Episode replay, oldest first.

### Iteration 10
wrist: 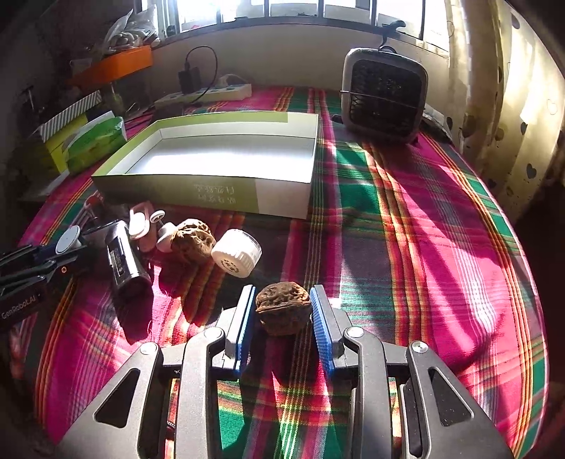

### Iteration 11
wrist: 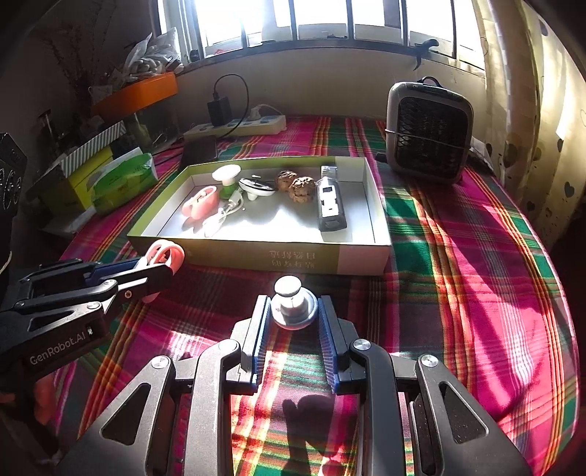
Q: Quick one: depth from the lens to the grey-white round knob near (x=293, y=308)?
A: 0.11 meters.
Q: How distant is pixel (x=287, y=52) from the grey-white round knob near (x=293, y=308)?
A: 0.60 meters.
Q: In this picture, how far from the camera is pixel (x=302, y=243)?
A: 0.16 meters.
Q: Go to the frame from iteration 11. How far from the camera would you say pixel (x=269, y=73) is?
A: 0.46 meters.
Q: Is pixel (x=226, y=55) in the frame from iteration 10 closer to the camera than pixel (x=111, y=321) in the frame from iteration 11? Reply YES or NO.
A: NO.
